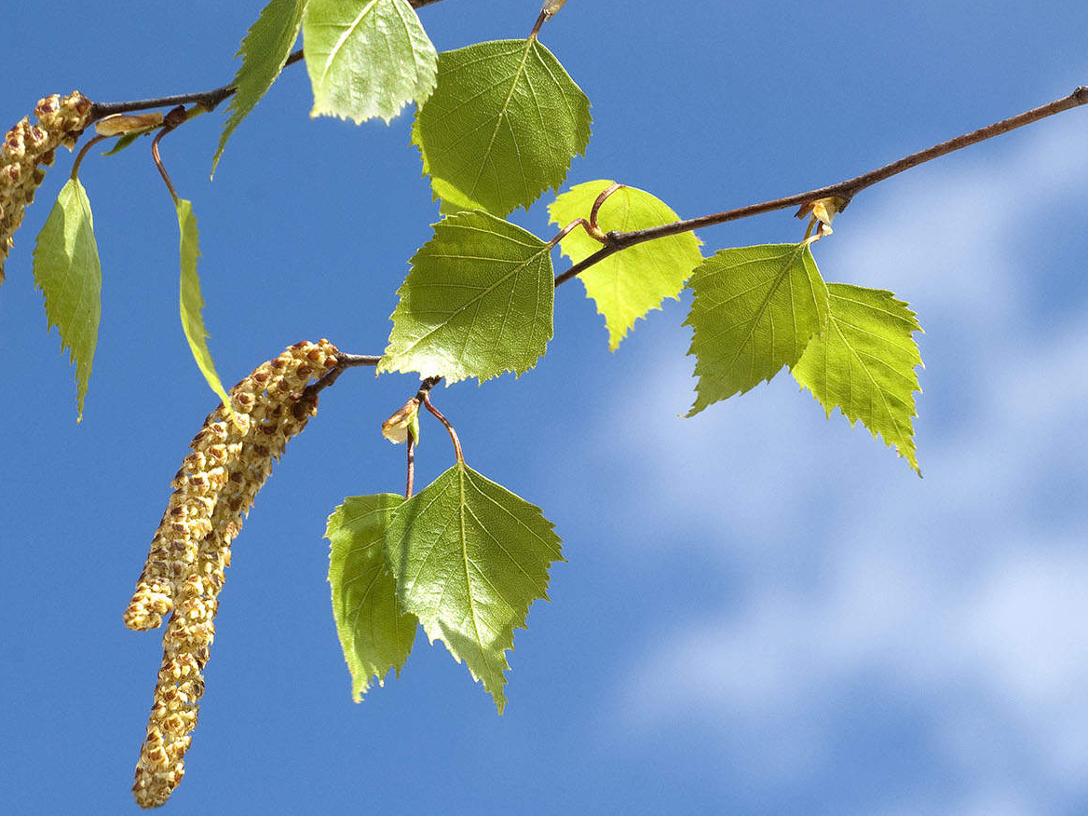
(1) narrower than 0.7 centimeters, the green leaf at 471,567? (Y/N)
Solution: N
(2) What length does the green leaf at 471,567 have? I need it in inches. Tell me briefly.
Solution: End to end, the green leaf at 471,567 spans about 1.1 inches.
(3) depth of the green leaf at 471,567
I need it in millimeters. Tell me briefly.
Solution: In this image, the depth of the green leaf at 471,567 is roughly 207 millimeters.
